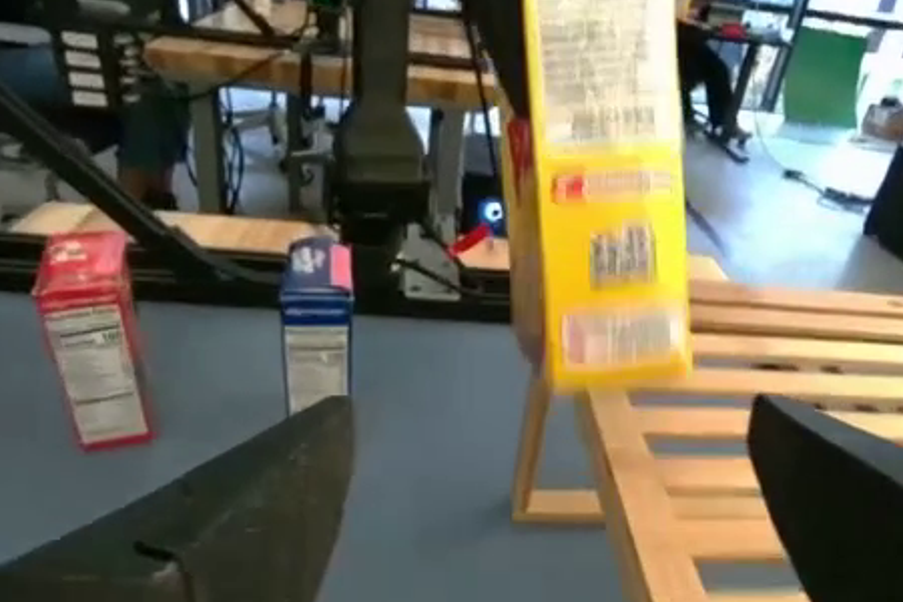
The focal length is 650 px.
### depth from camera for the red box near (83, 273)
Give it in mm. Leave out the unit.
363

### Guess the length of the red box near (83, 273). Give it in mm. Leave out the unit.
134

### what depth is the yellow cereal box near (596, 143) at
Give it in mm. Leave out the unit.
170

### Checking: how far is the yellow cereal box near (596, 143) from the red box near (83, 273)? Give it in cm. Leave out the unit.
32.6

